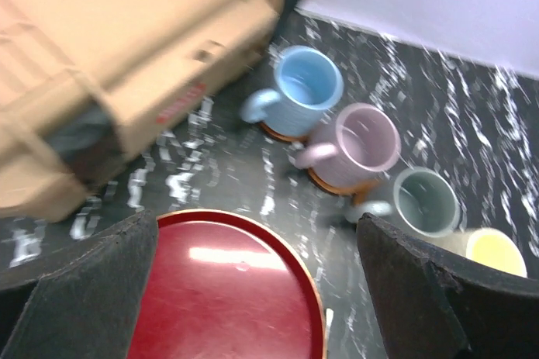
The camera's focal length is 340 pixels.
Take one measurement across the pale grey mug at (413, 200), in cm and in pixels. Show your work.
Actual span ≈ 11.2 cm
Edges: (371, 191), (459, 211)
Span in the image = √((459 − 371)² + (211 − 191)²) = 90 px
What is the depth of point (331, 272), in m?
0.466
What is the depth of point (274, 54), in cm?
55.3
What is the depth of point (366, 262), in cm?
13.7
